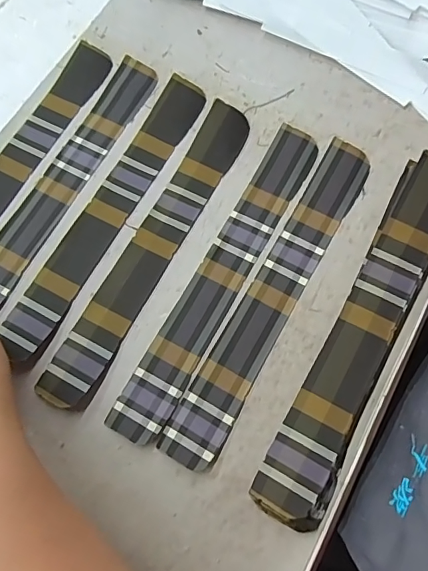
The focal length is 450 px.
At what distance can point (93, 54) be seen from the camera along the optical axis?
397 millimetres

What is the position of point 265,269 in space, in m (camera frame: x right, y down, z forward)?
(0.038, -0.011, 0.330)

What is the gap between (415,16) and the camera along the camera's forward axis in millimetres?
367

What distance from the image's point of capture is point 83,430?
301 mm

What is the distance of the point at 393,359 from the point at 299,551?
132 millimetres

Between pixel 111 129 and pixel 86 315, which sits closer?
pixel 86 315

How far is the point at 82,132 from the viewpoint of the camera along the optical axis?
376mm

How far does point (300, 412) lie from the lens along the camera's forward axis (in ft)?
0.940

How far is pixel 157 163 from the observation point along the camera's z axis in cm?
36.4

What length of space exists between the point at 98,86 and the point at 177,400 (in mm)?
275

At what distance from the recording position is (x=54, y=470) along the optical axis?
29.2 centimetres

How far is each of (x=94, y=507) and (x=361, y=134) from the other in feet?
1.096

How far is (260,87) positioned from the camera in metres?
0.380

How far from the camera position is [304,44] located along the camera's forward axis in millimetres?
387

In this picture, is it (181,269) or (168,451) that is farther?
(181,269)

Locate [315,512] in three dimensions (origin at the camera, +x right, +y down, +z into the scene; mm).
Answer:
(60, 135, 267)

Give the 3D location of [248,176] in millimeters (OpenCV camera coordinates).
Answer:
(28, -86, 354)

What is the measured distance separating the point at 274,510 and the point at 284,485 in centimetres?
1.5

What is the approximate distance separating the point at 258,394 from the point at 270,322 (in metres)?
0.051

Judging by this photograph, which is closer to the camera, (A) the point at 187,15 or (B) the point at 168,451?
(B) the point at 168,451

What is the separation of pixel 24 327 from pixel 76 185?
12.0 centimetres

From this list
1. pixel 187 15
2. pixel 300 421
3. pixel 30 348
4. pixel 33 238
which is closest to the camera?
pixel 300 421

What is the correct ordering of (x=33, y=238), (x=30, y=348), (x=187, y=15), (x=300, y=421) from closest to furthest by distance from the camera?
(x=300, y=421)
(x=30, y=348)
(x=33, y=238)
(x=187, y=15)
